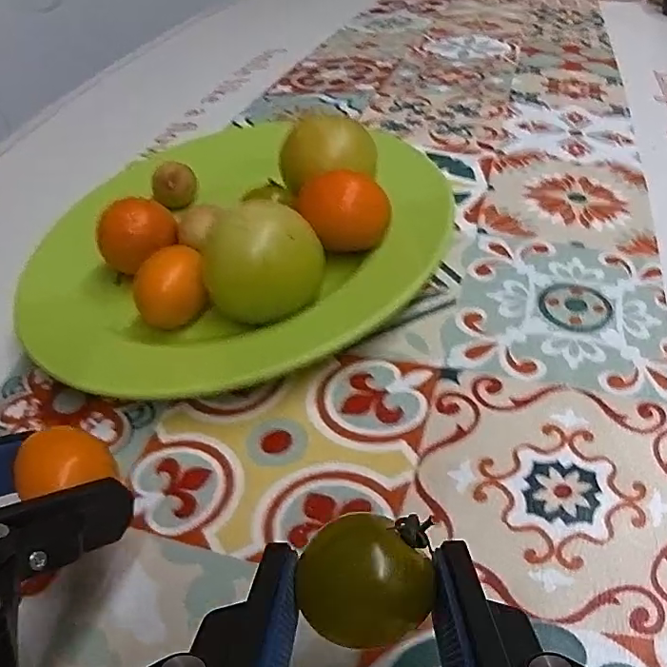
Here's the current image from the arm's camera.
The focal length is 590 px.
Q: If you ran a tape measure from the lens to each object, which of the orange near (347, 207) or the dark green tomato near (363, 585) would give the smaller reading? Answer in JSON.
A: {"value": "the dark green tomato"}
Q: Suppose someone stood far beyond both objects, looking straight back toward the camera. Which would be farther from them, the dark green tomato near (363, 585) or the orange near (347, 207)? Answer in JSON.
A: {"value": "the dark green tomato"}
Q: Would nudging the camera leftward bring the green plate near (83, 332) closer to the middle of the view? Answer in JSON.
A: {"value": "yes"}
